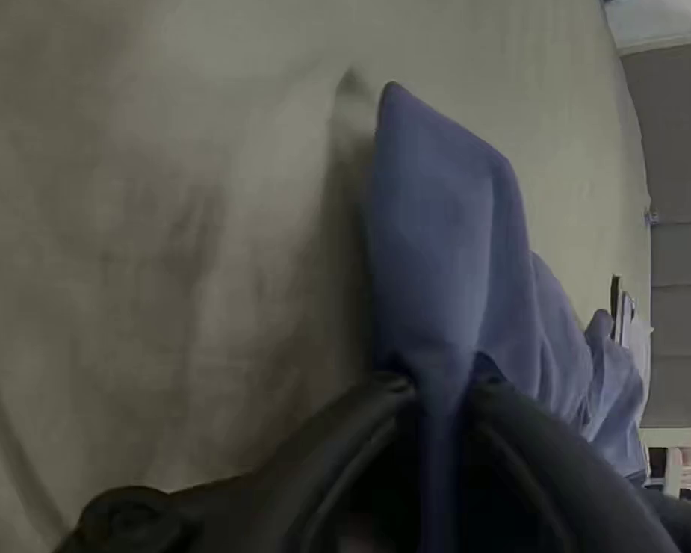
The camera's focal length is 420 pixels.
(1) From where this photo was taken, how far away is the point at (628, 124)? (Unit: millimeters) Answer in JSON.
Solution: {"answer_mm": 745}
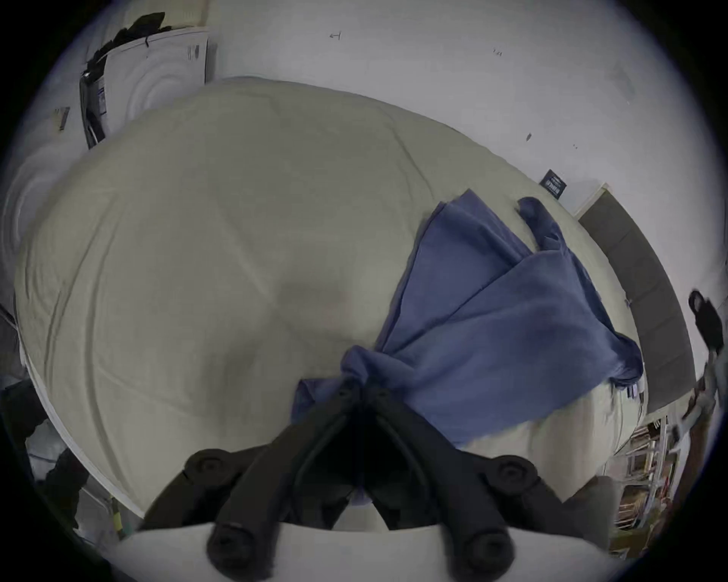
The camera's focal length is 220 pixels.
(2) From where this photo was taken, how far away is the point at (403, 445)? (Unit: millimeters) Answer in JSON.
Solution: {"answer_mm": 60}
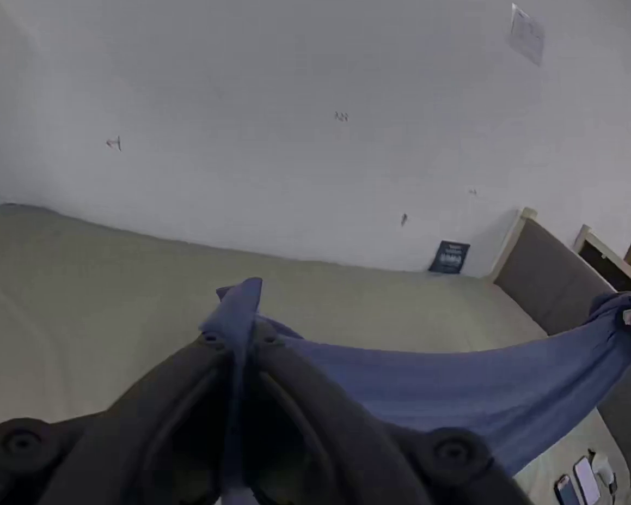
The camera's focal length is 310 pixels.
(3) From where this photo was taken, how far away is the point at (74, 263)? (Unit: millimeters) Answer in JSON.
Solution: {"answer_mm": 620}
